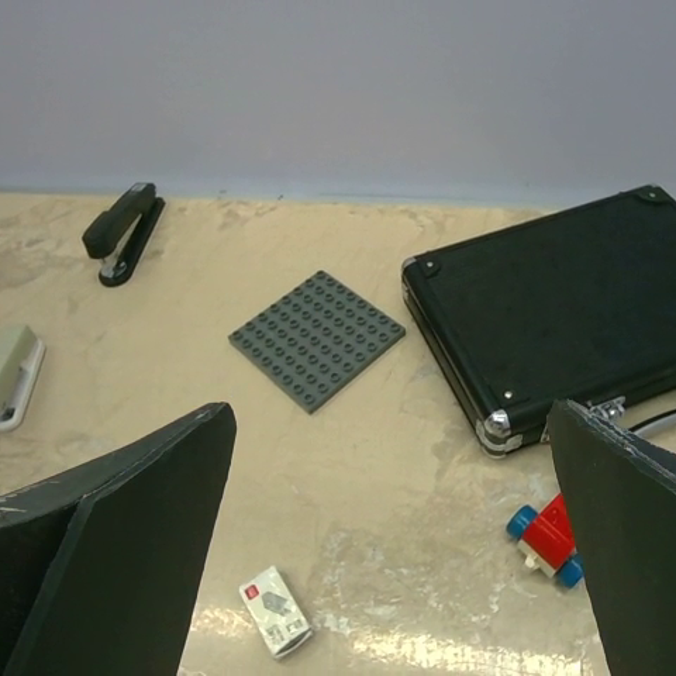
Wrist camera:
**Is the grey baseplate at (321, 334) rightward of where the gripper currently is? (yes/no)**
No

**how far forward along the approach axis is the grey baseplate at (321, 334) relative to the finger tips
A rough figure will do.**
Roughly 28 cm.

